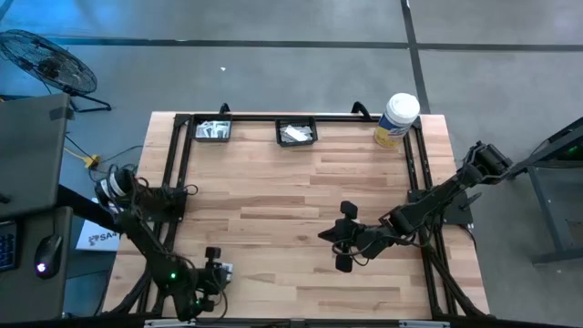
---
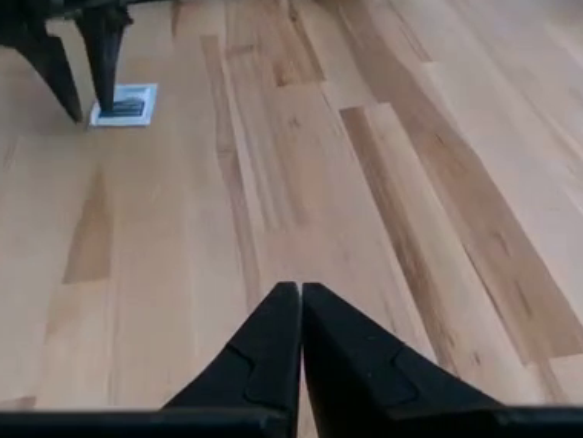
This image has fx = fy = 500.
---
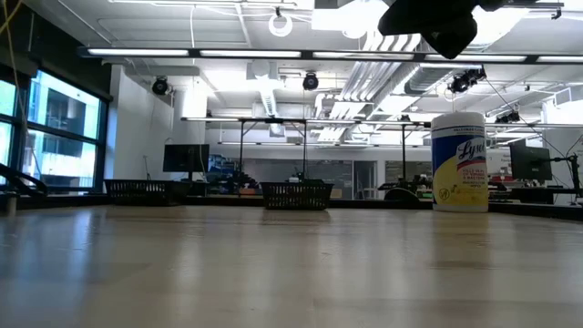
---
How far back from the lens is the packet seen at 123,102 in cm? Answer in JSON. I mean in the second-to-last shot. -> {"estimate_cm": 41.6}
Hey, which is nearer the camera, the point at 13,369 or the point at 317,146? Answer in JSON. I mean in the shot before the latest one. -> {"estimate": "point at 13,369"}
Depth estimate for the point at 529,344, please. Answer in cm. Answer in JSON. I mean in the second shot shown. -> {"estimate_cm": 28.3}
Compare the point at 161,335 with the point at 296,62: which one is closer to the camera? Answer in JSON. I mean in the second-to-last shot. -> {"estimate": "point at 161,335"}
